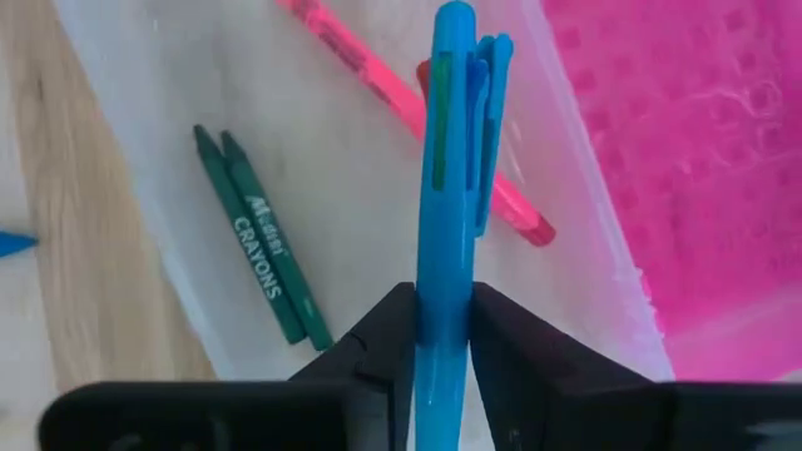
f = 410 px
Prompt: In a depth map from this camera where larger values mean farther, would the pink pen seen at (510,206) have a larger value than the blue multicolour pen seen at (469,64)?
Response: Yes.

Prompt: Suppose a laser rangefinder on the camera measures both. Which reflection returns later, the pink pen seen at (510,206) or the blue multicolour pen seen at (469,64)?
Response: The pink pen.

